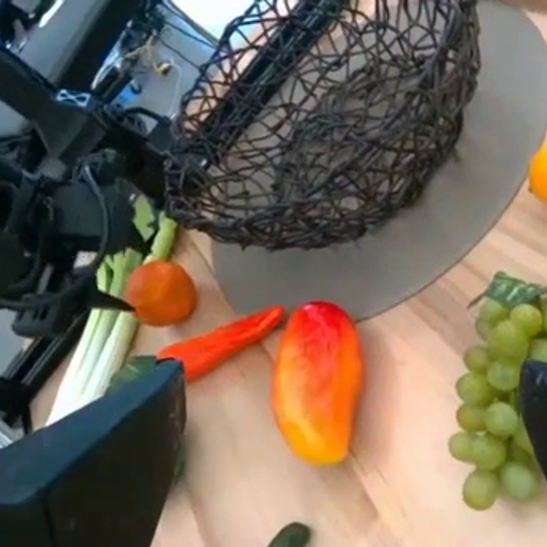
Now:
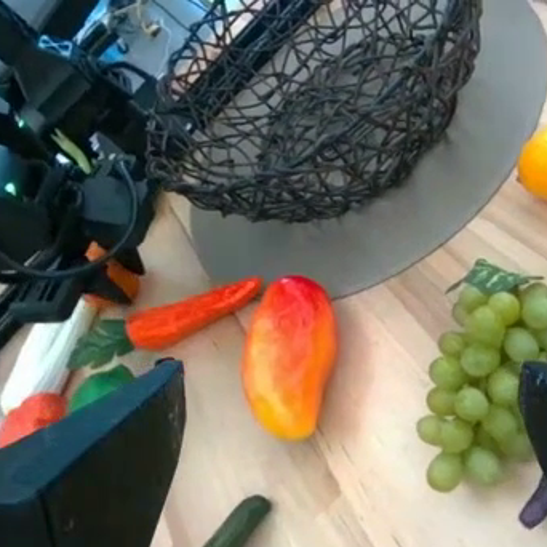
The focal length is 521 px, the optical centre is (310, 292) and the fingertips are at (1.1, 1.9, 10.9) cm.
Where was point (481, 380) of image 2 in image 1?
[509, 394]
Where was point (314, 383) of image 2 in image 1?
[343, 406]
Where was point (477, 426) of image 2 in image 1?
[509, 440]
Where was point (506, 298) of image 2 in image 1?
[527, 309]
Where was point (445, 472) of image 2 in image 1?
[480, 490]
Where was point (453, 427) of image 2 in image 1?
[484, 443]
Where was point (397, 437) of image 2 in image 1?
[430, 457]
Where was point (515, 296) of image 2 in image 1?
[537, 307]
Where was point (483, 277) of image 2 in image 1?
[503, 290]
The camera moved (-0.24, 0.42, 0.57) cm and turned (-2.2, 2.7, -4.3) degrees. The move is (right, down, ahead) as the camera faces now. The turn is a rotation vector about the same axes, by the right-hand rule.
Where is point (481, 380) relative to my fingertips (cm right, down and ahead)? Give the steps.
In image 1: (509, 394)
Lens distortion: small
Without the rotation = (509, 394) rotated by (2.2, -2.7, 4.3) degrees = (473, 385)
Parallax in x = 473 - 481 = -8 px, too small to triangulate
Estimated depth ≈ 28.6 cm
Right of the camera = (x - centre x) · depth / focal length = (481 - 310) · 28.6 / 521 = 9.4 cm
Down from the camera = (y - centre y) · depth / focal length = (380 - 292) · 28.6 / 521 = 4.8 cm
Offset = (right, down, depth) - fingertips = (9.4, 4.8, 28.6) - (1.1, 1.9, 10.9) = (8.3, 2.9, 17.7) cm
Would closing now pinch that exact spot? no
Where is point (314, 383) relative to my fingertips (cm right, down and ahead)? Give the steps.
In image 1: (343, 406)
Lens distortion: small
Without the rotation = (343, 406) rotated by (2.2, -2.7, 4.3) degrees = (310, 386)
Parallax in x = 310 - 314 = -4 px, too small to triangulate
Estimated depth ≈ 34.7 cm
Right of the camera = (x - centre x) · depth / focal length = (314 - 310) · 34.7 / 521 = 0.3 cm
Down from the camera = (y - centre y) · depth / focal length = (383 - 292) · 34.7 / 521 = 6.1 cm
Offset = (right, down, depth) - fingertips = (0.3, 6.1, 34.7) - (1.1, 1.9, 10.9) = (-0.8, 4.2, 23.8) cm
Would closing now pinch that exact spot? no
